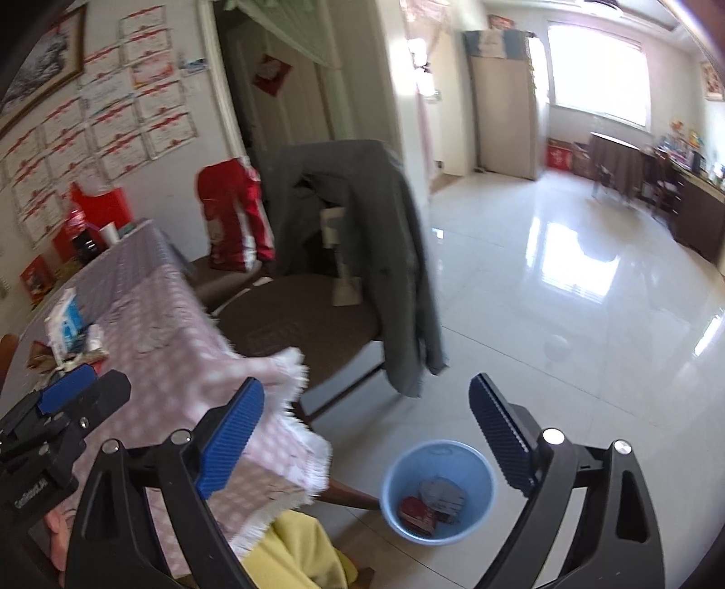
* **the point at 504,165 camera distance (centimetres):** 260.3
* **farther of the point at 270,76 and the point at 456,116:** point at 456,116
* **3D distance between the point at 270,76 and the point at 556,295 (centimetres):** 255.0
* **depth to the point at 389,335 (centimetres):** 64.1
